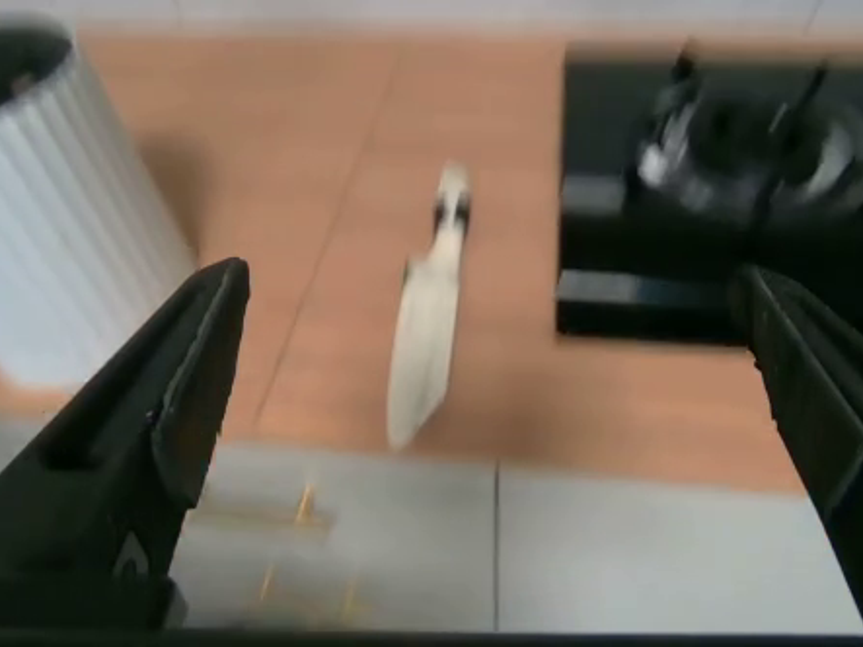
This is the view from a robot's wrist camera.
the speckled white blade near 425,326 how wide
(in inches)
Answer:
Around 1.6 inches across.
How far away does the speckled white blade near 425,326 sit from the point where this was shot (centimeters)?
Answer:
It's roughly 44.5 centimeters from the lens.
